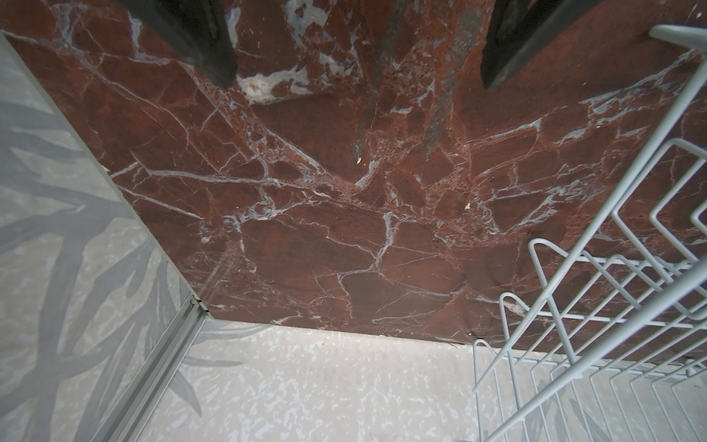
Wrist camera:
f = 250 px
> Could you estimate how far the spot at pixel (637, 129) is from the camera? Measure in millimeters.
166
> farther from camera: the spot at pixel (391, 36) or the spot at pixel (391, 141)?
spot at pixel (391, 141)
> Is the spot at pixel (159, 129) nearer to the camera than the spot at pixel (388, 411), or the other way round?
spot at pixel (159, 129)
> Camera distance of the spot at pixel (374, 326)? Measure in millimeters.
367
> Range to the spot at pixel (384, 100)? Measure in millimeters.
172
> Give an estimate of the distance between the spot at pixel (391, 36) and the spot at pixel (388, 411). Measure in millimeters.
416
